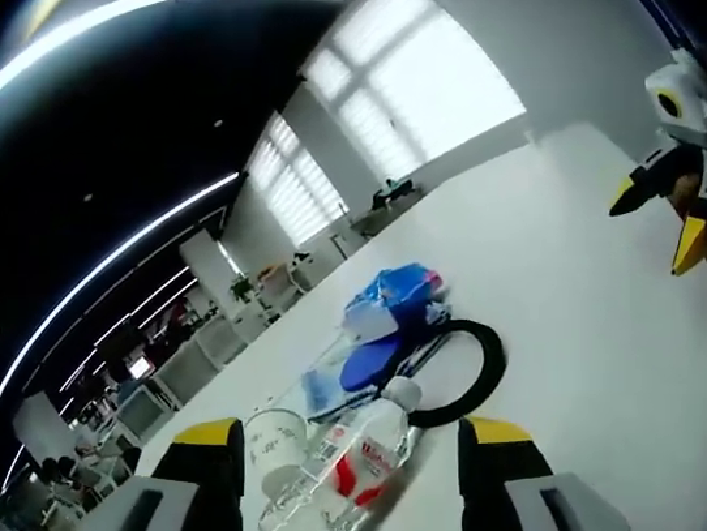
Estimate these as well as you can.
- Compare the depth of the blue packet seen at (393, 295) and point (441, 86). Which is farther?
- point (441, 86)
- From the camera's viewpoint, is point (483, 333) closer in than point (298, 313)? Write 1 for yes and 0 for no.
- 1
- Compute the depth of point (320, 419) in camera coordinates. Use cm.
- 28cm
- Order point (211, 185) and point (351, 195) by distance to the camera: which is closest?
- point (351, 195)
- what depth is point (312, 179) at
Use cm.
- 371cm
- Estimate the distance that separates point (312, 179) and the blue packet seen at (393, 295). Use cm.
- 363cm
